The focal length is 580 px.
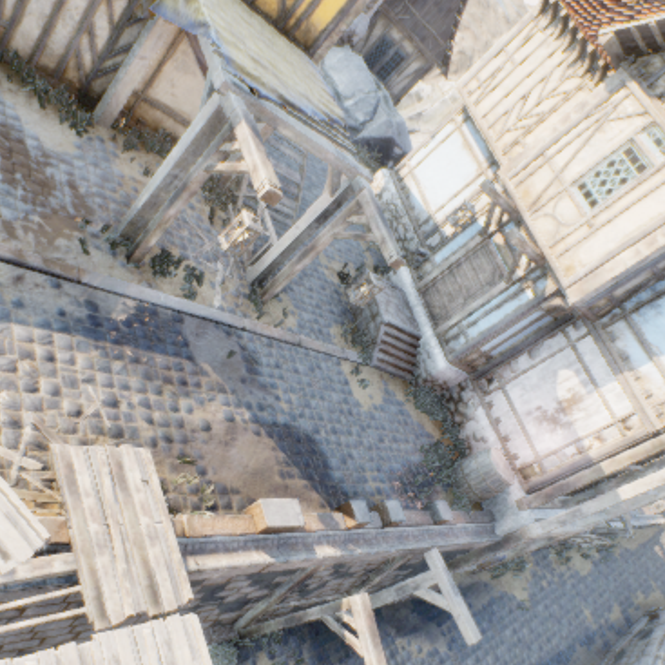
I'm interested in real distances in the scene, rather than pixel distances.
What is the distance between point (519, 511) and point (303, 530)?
6.53 meters

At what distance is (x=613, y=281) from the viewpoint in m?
12.0

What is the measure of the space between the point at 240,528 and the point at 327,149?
19.4ft

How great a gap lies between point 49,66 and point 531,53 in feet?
39.0

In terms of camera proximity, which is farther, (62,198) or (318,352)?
(318,352)

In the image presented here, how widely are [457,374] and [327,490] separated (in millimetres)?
5894

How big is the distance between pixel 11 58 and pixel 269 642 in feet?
37.1

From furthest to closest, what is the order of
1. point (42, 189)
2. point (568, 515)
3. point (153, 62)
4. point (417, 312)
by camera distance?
point (417, 312) > point (568, 515) > point (153, 62) > point (42, 189)

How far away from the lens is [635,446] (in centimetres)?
1212

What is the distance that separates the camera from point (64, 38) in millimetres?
10162

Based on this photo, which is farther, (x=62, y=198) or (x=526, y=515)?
(x=526, y=515)

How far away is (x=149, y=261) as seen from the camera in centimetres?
974

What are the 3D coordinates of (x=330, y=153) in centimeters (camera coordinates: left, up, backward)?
(6, 272, -966)

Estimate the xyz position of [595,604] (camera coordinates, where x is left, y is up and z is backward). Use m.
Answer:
(-8.81, -9.17, -18.65)

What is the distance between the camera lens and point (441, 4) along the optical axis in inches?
949

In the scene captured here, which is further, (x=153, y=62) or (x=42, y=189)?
(x=153, y=62)

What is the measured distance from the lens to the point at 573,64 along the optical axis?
15.5 m

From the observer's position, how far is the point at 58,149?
9.77 m

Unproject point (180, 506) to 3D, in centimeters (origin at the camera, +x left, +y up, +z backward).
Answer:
(198, -227, -718)

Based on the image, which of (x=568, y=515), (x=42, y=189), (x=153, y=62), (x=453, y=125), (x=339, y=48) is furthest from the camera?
(x=339, y=48)

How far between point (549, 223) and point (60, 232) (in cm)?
980

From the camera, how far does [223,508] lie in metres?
7.68

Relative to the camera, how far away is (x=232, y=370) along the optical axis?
9621 millimetres
